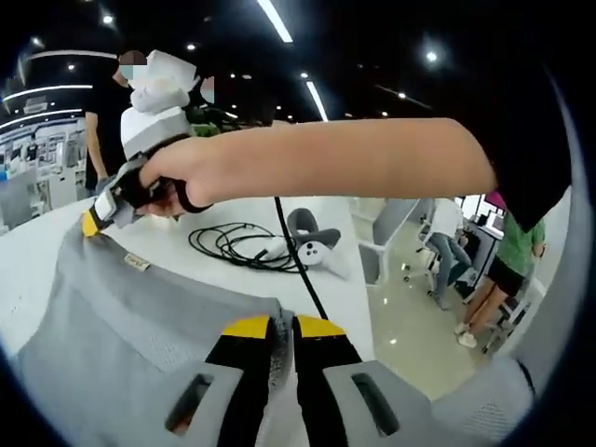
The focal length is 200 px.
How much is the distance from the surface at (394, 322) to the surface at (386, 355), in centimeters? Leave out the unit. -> 39.8
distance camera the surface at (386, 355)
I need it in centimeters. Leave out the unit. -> 110.2
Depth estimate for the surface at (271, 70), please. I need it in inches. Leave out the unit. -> 116.0
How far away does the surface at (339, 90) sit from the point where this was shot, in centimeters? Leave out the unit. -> 340.8
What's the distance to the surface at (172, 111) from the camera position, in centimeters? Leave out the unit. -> 13.2
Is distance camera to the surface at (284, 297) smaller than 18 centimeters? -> no
